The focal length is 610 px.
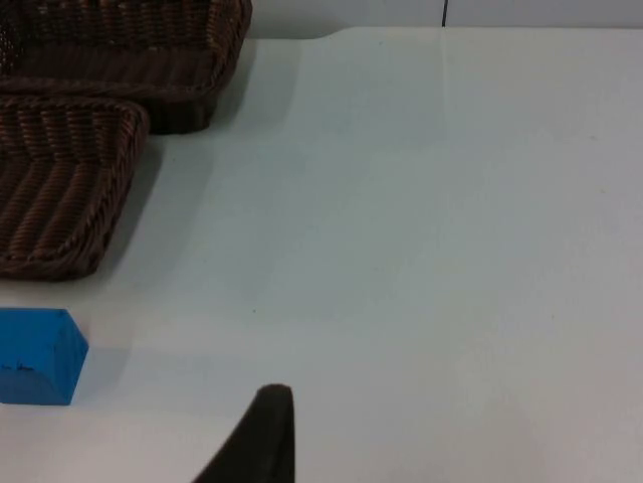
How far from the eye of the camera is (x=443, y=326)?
460mm

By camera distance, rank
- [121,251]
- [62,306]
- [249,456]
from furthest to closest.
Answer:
1. [121,251]
2. [62,306]
3. [249,456]

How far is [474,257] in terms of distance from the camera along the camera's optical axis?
19.76 inches

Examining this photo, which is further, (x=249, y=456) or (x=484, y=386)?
(x=484, y=386)

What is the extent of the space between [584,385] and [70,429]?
352 mm

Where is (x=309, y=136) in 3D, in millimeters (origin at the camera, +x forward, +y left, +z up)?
(610, 10, 122)

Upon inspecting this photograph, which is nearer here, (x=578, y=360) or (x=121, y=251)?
(x=578, y=360)

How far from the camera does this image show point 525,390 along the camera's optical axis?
1.390 ft

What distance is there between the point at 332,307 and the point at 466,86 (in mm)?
319

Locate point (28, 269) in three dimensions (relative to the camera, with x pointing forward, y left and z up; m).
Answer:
(0.443, 0.209, -0.007)

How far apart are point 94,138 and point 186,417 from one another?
0.930ft

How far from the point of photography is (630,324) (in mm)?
455

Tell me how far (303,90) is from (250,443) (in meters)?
0.60

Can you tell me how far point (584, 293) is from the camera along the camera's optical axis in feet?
1.56

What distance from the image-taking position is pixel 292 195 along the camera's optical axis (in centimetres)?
55.7

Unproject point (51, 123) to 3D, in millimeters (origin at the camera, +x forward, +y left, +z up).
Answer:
(561, 244, 123)

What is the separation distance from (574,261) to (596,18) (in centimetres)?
37.1

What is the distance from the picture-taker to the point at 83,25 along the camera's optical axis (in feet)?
2.28

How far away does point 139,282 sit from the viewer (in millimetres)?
499

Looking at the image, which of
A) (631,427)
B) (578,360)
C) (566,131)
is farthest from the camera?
(566,131)

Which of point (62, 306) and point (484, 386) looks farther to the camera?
point (62, 306)

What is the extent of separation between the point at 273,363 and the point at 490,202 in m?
0.24

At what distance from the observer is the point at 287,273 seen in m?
0.50
